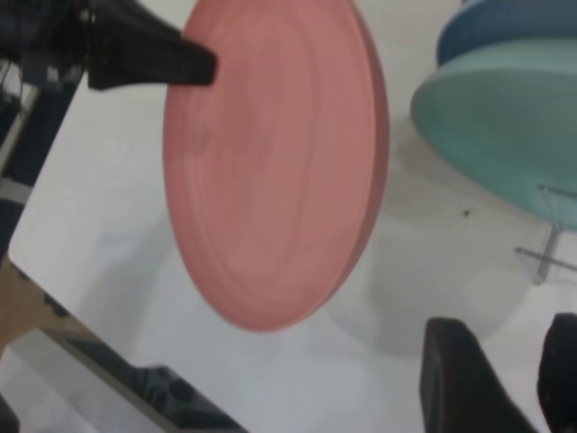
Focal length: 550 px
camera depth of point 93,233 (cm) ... 72.4
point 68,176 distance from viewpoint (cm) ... 81.4
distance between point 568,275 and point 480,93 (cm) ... 17.0
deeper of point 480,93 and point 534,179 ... point 534,179
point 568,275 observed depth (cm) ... 36.0
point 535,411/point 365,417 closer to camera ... point 535,411
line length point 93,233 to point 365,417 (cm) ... 45.6
